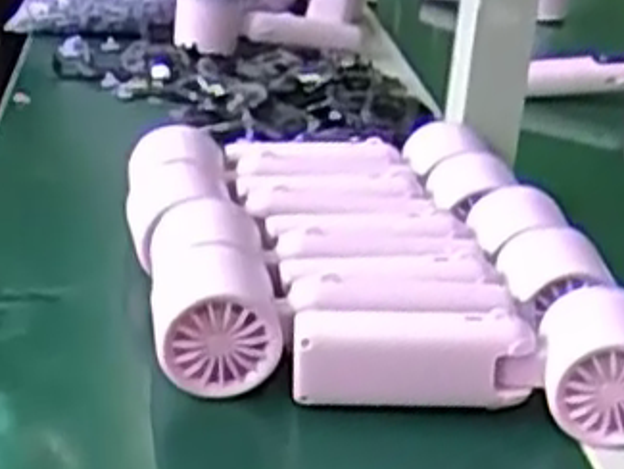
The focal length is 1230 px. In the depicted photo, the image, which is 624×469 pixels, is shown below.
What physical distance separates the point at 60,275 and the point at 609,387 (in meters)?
0.30

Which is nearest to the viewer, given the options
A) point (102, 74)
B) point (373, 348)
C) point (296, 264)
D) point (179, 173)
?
point (373, 348)

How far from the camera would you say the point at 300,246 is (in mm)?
607

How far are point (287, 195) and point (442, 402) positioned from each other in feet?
0.56

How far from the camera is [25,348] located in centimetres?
59.6

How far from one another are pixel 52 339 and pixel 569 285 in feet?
0.82

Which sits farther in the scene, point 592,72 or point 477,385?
point 592,72

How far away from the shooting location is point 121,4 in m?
1.07

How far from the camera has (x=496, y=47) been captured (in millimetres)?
727

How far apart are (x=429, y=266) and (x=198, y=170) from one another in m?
0.15

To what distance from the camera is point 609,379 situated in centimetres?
51.7

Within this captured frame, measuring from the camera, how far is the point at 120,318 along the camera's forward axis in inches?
24.95

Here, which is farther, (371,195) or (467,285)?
(371,195)

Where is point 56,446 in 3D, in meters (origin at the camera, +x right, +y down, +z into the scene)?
(-0.107, 0.089, 0.522)

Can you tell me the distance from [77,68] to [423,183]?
39.8 centimetres

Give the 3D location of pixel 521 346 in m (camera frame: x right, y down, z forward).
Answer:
(0.091, 0.049, 0.528)

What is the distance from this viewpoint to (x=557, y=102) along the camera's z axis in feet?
3.41

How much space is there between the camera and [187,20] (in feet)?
3.41

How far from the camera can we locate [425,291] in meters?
0.57

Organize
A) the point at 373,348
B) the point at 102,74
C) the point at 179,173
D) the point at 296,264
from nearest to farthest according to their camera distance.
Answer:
the point at 373,348 → the point at 296,264 → the point at 179,173 → the point at 102,74

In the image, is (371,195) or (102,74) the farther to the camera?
(102,74)

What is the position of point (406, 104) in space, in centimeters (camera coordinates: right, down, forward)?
(7.1, -9.8, 93.1)

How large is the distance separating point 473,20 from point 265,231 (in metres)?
0.21
